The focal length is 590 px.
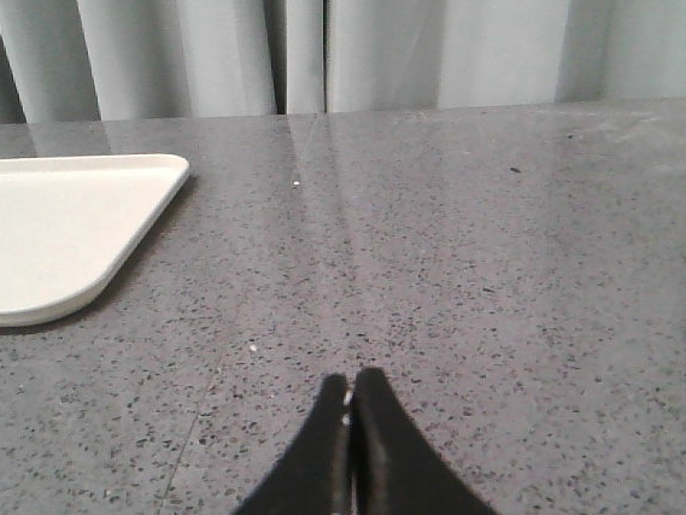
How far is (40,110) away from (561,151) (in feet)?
1.760

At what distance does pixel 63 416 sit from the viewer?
0.230 m

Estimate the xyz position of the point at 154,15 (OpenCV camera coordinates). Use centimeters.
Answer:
(-19.2, -24.7, 61.1)

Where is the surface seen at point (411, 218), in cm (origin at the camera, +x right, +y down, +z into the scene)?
(4.3, -2.4, 37.1)

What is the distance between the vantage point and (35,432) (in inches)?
8.81

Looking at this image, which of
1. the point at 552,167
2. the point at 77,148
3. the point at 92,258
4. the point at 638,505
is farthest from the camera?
the point at 77,148

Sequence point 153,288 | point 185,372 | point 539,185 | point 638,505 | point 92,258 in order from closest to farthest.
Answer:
point 638,505 → point 185,372 → point 153,288 → point 92,258 → point 539,185

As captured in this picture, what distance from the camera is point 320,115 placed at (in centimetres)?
60.5

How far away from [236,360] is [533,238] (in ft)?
0.602

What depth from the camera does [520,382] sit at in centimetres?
23.1

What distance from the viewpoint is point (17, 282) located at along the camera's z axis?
1.056ft

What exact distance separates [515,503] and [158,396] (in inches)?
5.46

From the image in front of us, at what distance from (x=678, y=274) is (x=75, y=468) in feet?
0.917

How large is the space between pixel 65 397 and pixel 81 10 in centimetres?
47.6

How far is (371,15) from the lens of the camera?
1.877 ft

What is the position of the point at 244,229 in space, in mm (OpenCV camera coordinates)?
(-62, -17, 371)

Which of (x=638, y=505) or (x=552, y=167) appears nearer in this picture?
(x=638, y=505)

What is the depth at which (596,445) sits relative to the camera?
201 millimetres

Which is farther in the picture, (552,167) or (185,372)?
(552,167)

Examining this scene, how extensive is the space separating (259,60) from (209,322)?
15.49 inches

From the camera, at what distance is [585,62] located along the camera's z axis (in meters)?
0.589

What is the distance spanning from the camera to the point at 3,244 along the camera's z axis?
14.37 inches

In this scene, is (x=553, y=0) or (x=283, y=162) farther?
(x=553, y=0)
